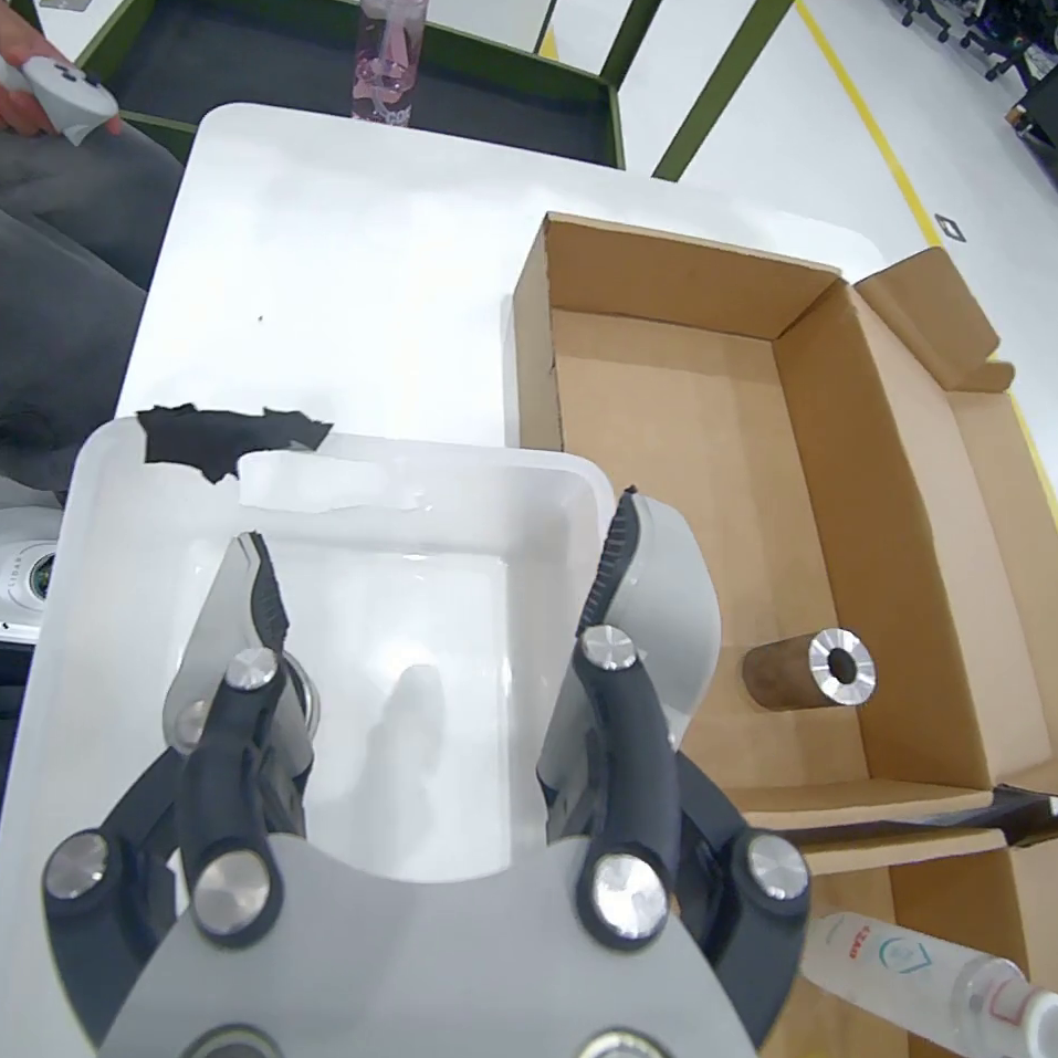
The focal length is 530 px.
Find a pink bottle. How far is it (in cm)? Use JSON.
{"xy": [387, 44], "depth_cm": 57.0}
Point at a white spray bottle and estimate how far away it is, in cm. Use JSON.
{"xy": [939, 998], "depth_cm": 17.7}
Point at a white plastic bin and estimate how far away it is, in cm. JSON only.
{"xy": [94, 542], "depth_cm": 18.1}
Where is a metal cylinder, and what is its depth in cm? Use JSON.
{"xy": [814, 670], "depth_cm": 25.1}
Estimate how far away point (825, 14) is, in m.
2.195
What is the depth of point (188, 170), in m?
0.352
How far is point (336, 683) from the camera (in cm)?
26.0
